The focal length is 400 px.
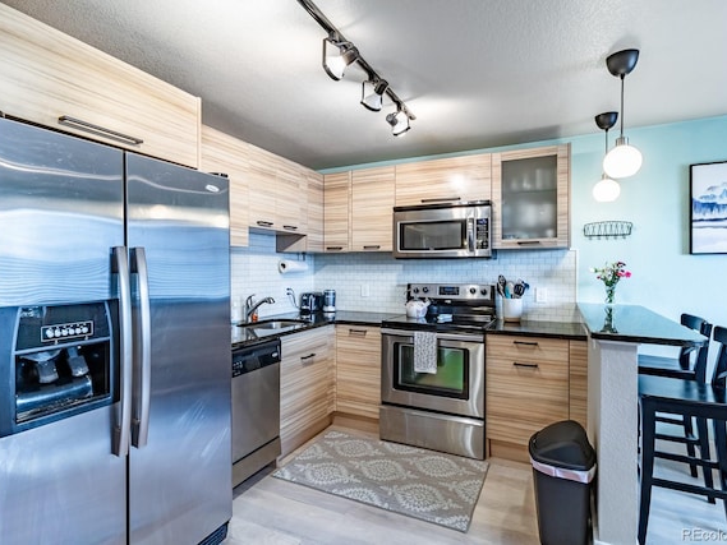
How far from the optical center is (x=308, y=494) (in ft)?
7.66

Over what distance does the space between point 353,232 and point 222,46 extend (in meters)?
1.98

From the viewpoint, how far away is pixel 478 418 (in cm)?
279

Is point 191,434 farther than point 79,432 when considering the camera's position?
Yes

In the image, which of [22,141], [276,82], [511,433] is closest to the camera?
[22,141]

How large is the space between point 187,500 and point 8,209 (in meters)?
1.33

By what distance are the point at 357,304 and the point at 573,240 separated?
6.47 feet

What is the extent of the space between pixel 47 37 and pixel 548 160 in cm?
297

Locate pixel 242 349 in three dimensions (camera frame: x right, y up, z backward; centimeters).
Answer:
(-70, -44, -225)

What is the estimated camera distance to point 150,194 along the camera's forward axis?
5.05ft

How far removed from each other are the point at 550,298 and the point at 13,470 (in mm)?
3296

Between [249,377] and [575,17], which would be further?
[249,377]

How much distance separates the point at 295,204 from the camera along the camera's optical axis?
3.29 meters

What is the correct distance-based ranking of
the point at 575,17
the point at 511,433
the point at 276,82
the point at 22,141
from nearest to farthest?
the point at 22,141 < the point at 575,17 < the point at 276,82 < the point at 511,433

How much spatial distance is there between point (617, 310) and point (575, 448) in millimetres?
1180

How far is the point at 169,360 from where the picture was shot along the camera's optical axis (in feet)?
5.30

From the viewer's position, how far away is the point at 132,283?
4.78 feet

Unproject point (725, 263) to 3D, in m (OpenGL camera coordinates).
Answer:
(2.47, 0.06, -2.77)

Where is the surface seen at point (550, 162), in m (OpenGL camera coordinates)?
(1.39, 0.82, -2.98)

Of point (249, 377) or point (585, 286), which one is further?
point (585, 286)

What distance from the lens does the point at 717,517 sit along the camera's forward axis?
2.10m

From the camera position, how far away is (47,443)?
4.05 ft

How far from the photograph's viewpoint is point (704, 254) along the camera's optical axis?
111 inches
